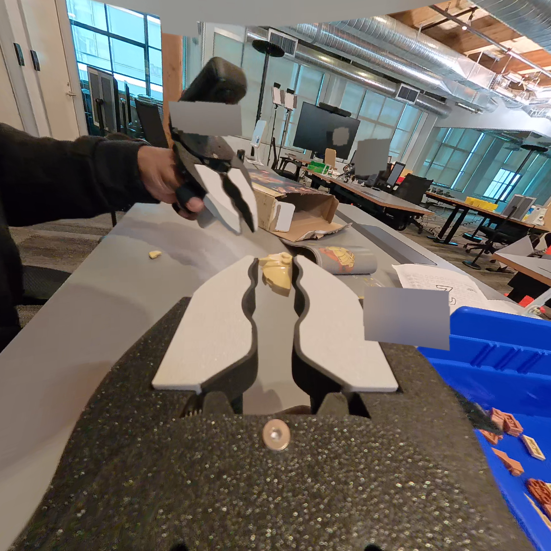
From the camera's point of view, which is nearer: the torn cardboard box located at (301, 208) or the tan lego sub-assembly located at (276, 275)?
The tan lego sub-assembly

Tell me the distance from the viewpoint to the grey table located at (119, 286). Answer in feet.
Roughly 0.9 feet

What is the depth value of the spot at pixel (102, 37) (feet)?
Roughly 14.4 feet

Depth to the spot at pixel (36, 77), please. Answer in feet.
Roughly 7.6 feet

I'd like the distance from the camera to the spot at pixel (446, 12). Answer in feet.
Roughly 10.9 feet

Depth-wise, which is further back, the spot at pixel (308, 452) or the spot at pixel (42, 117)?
The spot at pixel (42, 117)

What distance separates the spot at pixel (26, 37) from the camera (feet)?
Roughly 7.1 feet

